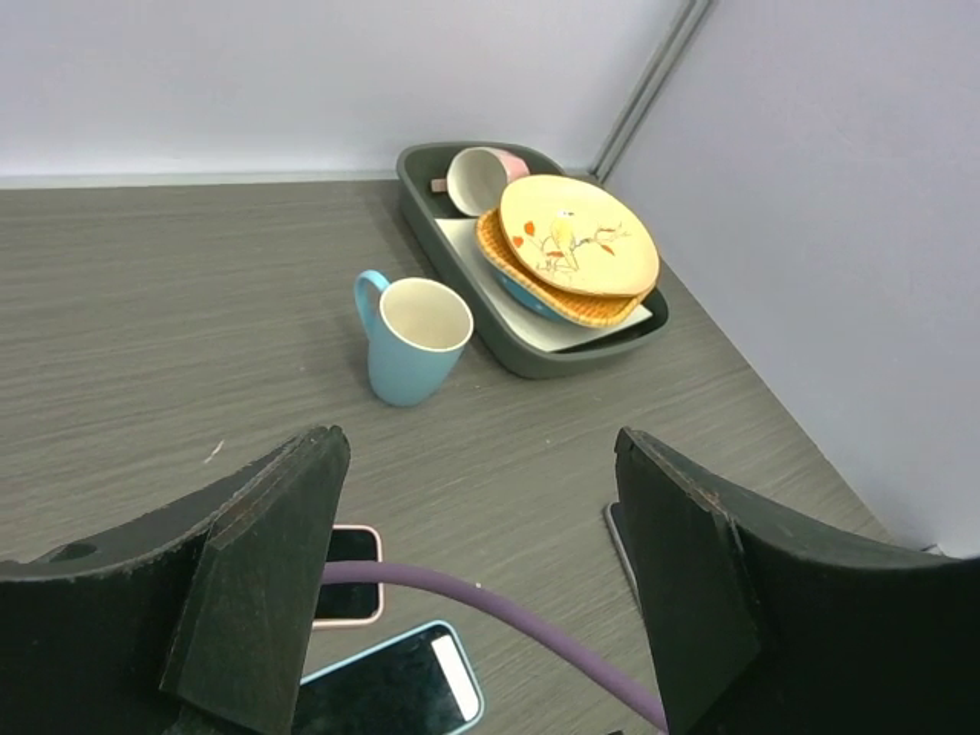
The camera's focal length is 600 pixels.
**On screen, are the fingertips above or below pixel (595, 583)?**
Above.

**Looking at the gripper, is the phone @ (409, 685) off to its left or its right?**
Left.

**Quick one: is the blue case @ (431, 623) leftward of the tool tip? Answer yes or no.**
Yes.

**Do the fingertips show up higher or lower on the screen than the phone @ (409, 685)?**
Higher.

